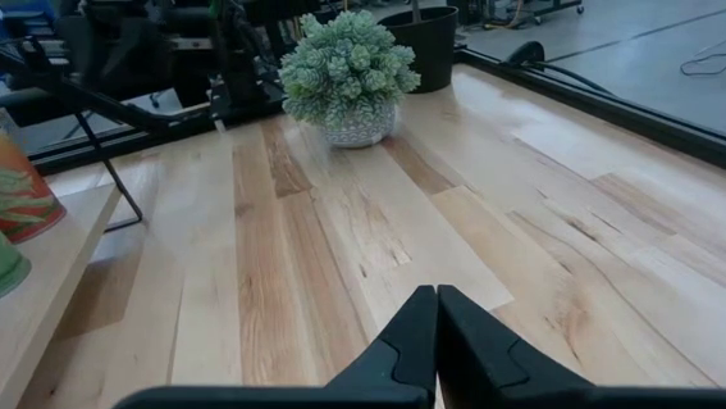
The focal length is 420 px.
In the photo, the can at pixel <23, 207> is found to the left of the gripper.
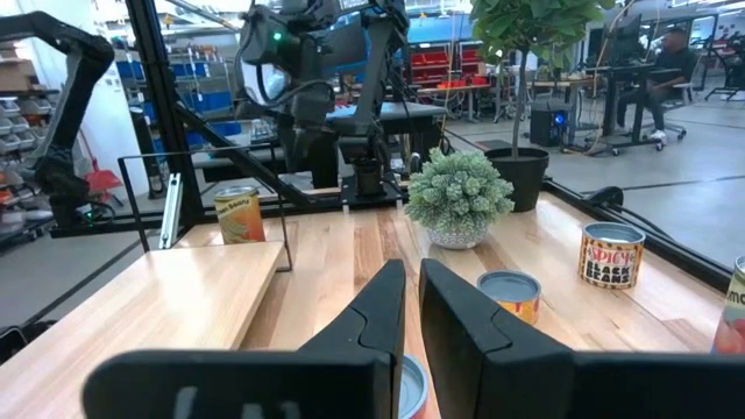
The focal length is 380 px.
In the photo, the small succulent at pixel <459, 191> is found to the right of the gripper.
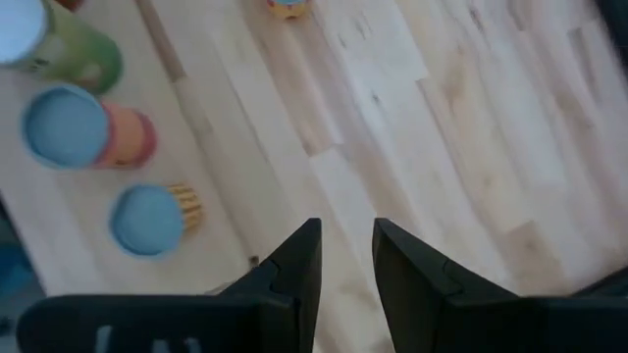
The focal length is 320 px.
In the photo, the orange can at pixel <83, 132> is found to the left of the gripper.
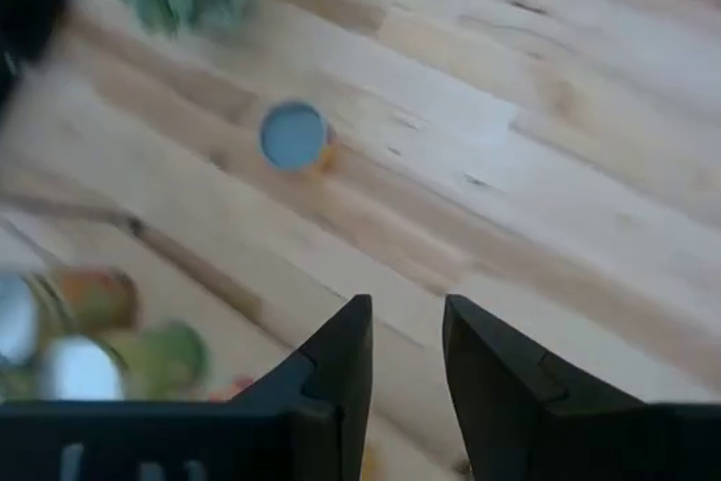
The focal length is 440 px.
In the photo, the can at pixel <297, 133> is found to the left of the gripper.
